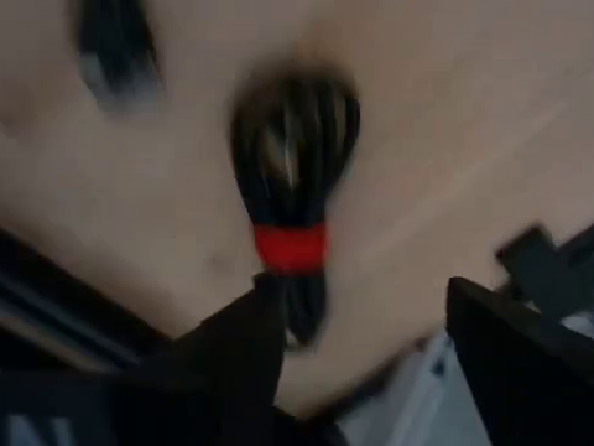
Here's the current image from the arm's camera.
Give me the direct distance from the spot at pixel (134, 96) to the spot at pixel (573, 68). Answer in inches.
6.5 in
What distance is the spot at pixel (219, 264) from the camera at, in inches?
7.6 in
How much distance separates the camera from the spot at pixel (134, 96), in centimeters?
15.4 cm
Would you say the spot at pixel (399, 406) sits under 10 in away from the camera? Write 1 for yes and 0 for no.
1
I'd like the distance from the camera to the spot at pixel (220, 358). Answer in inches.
2.5 in
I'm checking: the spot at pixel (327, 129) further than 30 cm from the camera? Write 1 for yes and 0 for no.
0
